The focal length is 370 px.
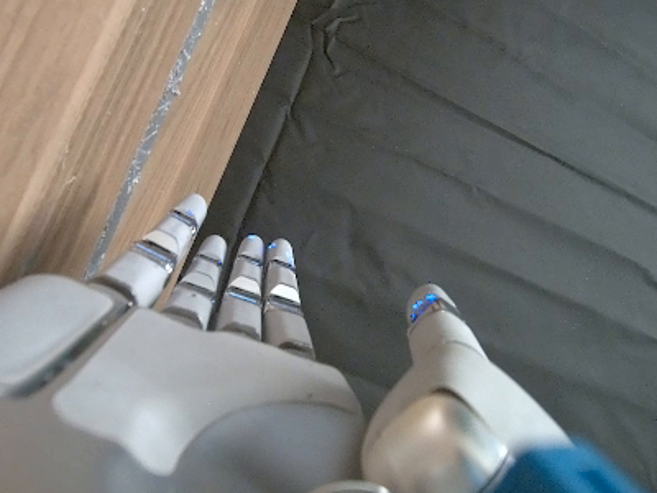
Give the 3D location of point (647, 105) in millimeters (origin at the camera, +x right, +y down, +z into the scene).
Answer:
(468, -192, 588)

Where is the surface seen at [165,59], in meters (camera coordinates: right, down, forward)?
(-0.099, -0.103, 0.212)

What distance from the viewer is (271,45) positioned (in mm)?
464

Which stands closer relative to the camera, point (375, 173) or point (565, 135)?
point (375, 173)

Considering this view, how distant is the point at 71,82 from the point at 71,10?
0.026 m

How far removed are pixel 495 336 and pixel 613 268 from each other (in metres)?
0.200

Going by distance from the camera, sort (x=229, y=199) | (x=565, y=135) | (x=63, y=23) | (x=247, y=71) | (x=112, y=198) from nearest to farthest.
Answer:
(x=63, y=23) < (x=112, y=198) < (x=247, y=71) < (x=229, y=199) < (x=565, y=135)

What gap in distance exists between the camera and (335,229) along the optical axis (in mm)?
509

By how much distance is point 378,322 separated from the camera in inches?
20.24

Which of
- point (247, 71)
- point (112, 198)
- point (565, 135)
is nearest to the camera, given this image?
point (112, 198)

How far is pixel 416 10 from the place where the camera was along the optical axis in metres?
0.536

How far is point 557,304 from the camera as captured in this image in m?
0.557

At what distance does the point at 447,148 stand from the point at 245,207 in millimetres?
295

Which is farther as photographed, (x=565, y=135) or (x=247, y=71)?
(x=565, y=135)

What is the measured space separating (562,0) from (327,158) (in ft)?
1.352

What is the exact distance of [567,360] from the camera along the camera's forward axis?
1.826 ft

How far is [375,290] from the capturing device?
515 mm

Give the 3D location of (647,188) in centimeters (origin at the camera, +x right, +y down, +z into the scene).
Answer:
(46.5, -7.9, 58.5)

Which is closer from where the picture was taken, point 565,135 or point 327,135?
point 327,135

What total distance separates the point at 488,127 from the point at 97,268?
52.3 centimetres

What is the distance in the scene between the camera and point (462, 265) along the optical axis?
536mm

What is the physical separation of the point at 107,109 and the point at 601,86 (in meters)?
0.667

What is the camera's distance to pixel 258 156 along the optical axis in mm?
493
